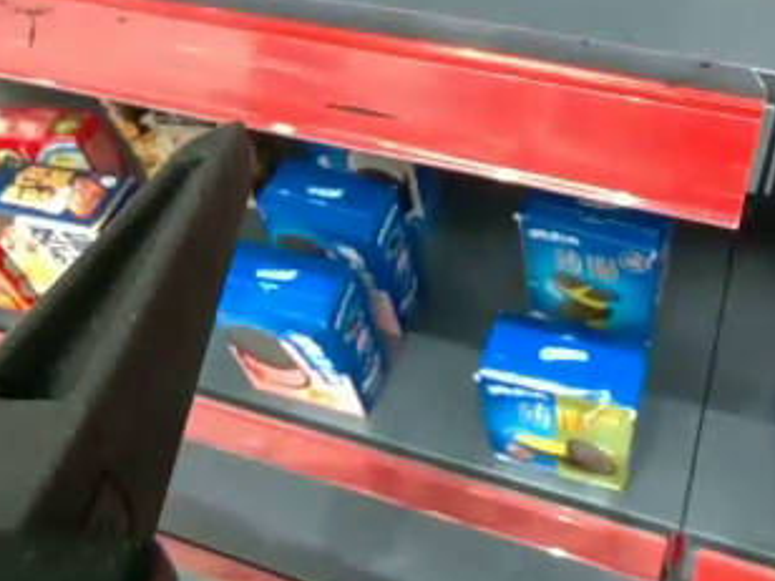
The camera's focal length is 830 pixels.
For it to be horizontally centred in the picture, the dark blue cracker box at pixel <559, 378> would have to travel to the left.
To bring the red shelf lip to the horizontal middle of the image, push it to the left.
